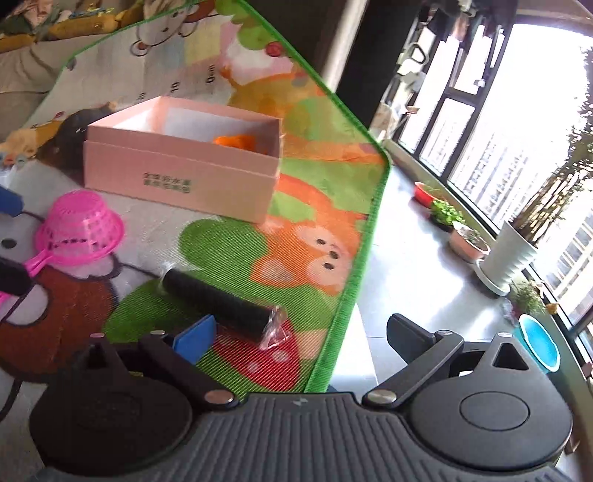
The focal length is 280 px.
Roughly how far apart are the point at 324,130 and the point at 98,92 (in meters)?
0.650

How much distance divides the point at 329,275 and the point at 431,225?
2.014 meters

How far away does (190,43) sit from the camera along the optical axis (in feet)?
1.601

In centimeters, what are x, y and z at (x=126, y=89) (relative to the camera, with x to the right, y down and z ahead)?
(-46.0, -42.8, 53.4)

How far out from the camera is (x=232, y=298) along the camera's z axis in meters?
0.150

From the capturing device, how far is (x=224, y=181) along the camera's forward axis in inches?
9.15

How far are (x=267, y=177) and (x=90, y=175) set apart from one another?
182 mm

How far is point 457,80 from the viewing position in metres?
2.352

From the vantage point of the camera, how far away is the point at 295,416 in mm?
49

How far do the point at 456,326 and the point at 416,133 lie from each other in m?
2.803

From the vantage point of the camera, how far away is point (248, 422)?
0.046m

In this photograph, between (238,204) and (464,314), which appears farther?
(464,314)

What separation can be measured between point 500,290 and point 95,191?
1892mm

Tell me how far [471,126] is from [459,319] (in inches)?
80.42

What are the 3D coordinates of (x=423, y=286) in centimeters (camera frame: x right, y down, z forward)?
(62.3, 18.3, 128.6)

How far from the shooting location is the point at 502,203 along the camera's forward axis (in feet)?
6.337

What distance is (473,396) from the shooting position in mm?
49

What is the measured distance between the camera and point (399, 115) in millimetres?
3033

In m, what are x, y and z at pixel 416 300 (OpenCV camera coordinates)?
(0.539, 0.229, 1.183)

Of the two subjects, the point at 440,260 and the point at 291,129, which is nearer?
the point at 291,129

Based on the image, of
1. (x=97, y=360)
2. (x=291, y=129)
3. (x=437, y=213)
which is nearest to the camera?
(x=97, y=360)

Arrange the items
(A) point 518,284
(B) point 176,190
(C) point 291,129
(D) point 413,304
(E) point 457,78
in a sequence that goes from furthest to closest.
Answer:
(E) point 457,78
(A) point 518,284
(D) point 413,304
(C) point 291,129
(B) point 176,190

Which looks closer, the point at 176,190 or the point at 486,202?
the point at 176,190
